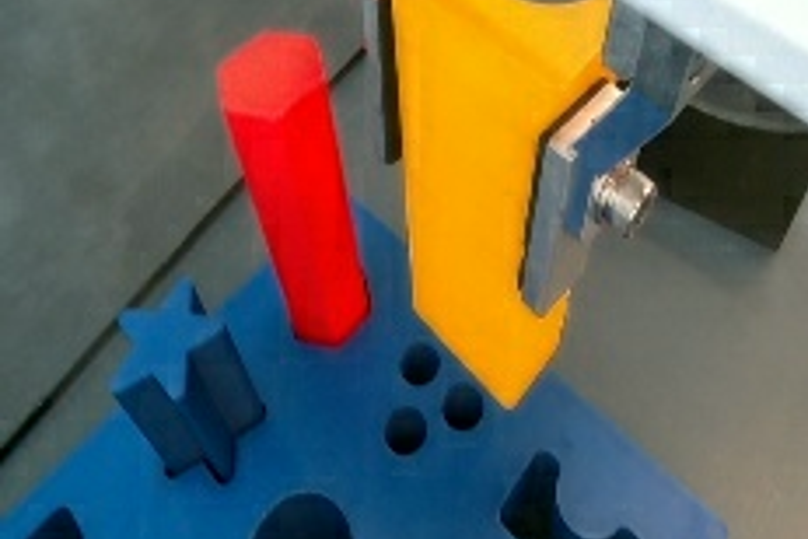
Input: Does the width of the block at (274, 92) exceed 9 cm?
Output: no
